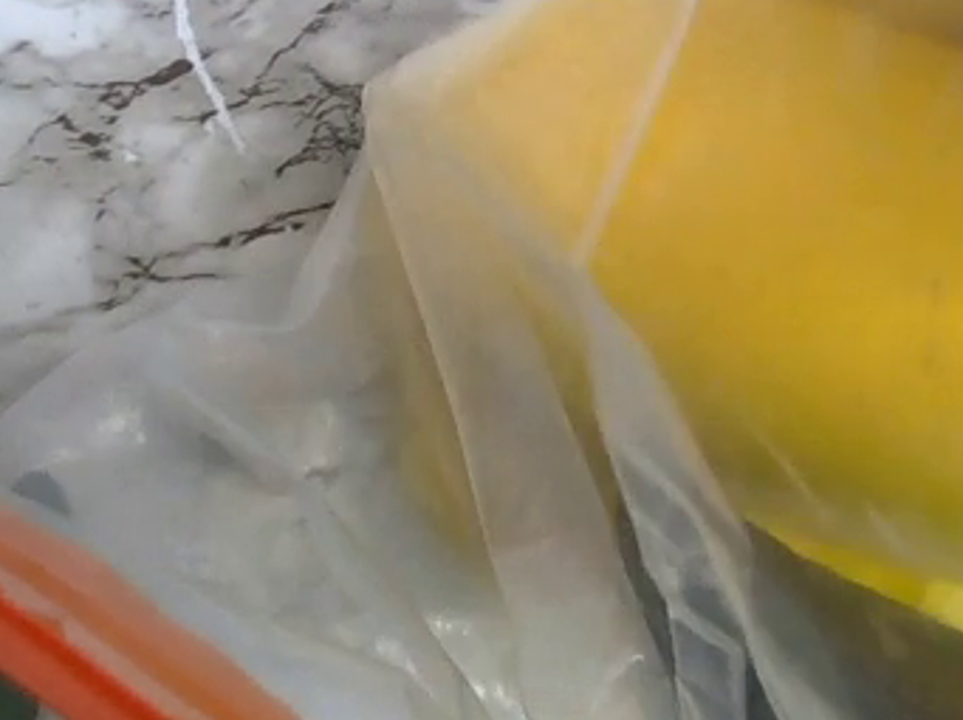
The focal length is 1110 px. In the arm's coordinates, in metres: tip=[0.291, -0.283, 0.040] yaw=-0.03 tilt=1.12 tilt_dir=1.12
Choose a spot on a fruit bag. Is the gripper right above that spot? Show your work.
Fruit bag: at (456, 588)
Going straight down, the gripper lands at: (229, 489)
Offset right in the picture ≈ 0.033 m
Offset up in the picture ≈ -0.017 m
Picture right, in the arm's axes = (cos(yaw), sin(yaw)) = (cos(-0.03), sin(-0.03)) = (1.000, -0.030)
Picture up, in the arm's axes = (-sin(yaw), cos(yaw)) = (0.030, 1.000)
Move = offset right · picture right + offset up · picture up = 0.033 · (1.000, -0.030) + (-0.017) · (0.030, 1.000) = (0.032, -0.018) m
Goal = tip + move = (0.291, -0.283) + (0.032, -0.018) = (0.323, -0.301) m
Distance to move = √(0.032² + (-0.018)²) = 0.037 m
Lined up (within 0.02 m)? 0.037 ≥ 0.02, so no
